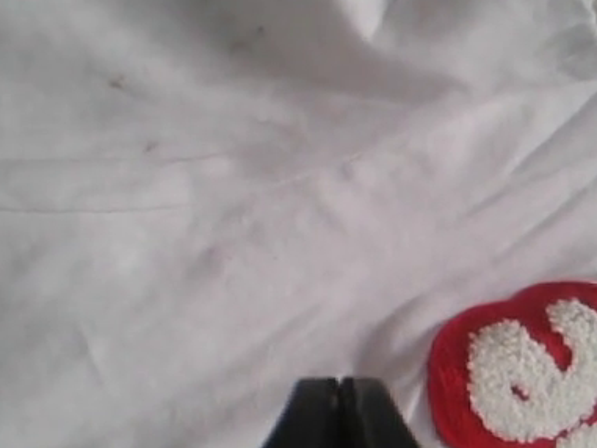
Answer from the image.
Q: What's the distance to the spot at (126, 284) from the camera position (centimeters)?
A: 21.3 centimetres
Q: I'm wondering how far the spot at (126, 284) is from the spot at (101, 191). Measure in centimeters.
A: 2.6 centimetres
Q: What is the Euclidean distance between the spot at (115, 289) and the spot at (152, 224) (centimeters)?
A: 2.0 centimetres
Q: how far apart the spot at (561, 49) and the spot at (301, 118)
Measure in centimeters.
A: 8.3 centimetres
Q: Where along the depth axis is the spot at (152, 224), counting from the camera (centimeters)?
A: 21.5 centimetres
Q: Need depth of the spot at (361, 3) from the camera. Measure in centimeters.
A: 22.5 centimetres
